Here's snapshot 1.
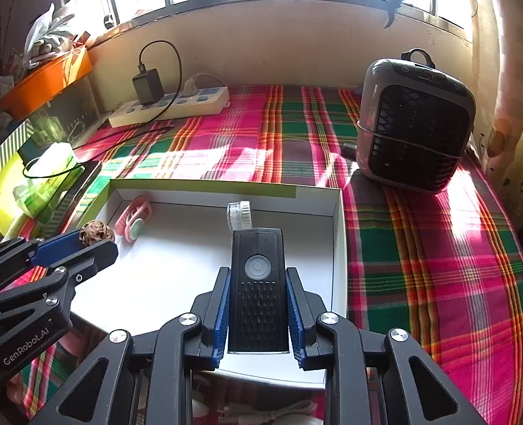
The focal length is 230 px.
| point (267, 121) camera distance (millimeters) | 330 |
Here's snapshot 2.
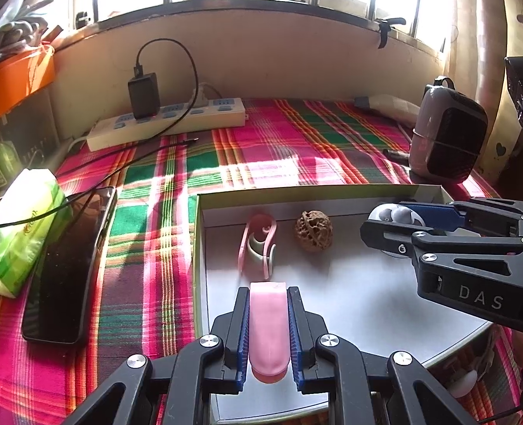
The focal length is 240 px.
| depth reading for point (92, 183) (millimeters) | 236 |
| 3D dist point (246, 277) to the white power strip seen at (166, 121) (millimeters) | 264 |
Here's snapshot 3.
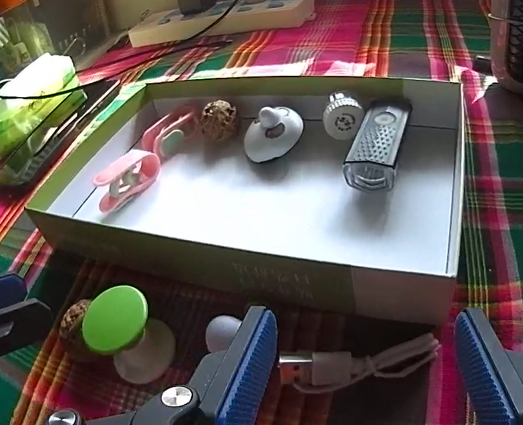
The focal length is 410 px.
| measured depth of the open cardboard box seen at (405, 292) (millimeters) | 139 |
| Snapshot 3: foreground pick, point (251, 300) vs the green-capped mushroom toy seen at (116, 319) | green-capped mushroom toy seen at (116, 319) |
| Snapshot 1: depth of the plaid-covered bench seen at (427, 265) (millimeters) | 165 |
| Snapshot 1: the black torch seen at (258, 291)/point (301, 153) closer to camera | black torch seen at (258, 291) |
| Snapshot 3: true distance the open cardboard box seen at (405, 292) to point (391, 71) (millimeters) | 234 |
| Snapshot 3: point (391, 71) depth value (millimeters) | 312 |
